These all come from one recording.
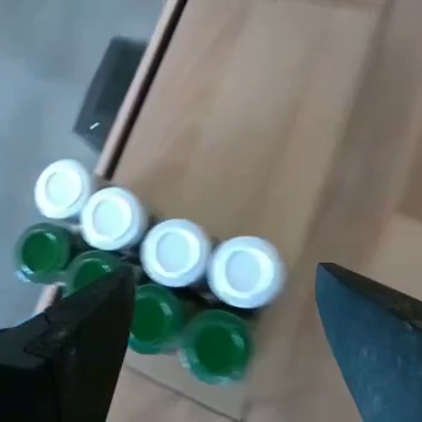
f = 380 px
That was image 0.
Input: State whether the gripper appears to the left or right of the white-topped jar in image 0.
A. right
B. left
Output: A
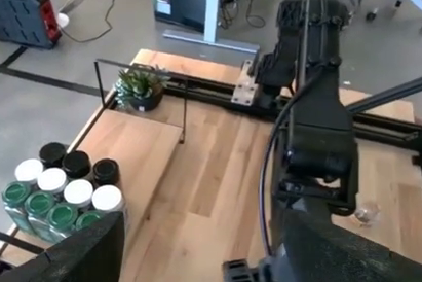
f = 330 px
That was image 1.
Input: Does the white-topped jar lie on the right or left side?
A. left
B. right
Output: A
